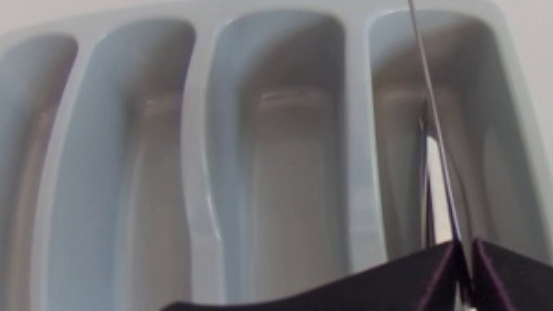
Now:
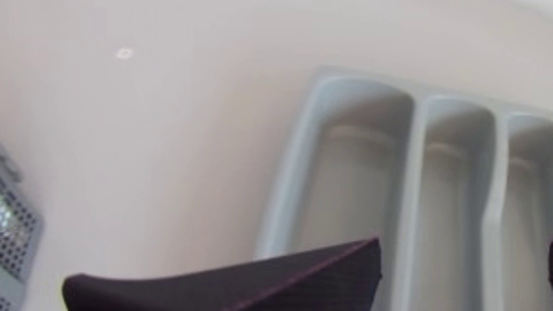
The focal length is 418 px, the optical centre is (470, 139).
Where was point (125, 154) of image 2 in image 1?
out of view
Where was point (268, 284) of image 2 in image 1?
on the gripper
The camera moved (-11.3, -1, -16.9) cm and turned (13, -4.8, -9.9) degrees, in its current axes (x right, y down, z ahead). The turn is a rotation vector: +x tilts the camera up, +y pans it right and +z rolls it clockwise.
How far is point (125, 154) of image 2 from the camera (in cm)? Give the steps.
In image 1: out of view, so can't triangulate
Depth by eye ≈ 26.3 cm
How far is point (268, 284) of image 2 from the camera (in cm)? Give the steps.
In image 1: it moves with the camera, so can't triangulate
Depth by eye ≈ 6.4 cm
